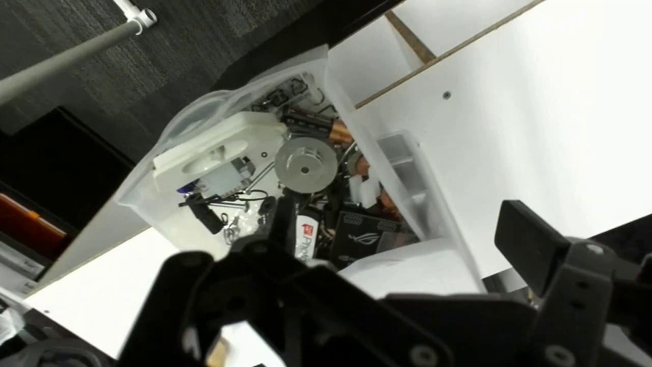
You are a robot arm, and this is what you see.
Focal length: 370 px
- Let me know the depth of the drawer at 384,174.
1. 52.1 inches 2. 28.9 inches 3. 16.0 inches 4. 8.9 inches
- 4
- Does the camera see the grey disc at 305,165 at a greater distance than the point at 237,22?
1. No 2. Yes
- 1
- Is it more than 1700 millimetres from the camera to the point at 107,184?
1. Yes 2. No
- 2
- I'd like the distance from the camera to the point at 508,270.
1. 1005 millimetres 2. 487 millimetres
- 2
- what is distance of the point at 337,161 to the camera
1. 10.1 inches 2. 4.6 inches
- 1
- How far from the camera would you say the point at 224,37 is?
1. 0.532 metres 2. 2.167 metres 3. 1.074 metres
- 3
